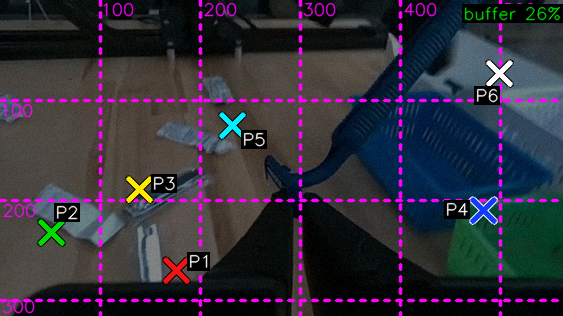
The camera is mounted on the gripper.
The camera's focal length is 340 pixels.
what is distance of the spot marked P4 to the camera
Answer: 24.6 cm.
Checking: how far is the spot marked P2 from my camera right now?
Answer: 25.2 cm.
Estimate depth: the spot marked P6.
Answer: 46.0 cm.
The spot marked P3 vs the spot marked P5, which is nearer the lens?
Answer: The spot marked P3.
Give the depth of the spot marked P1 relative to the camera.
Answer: 24.1 cm.
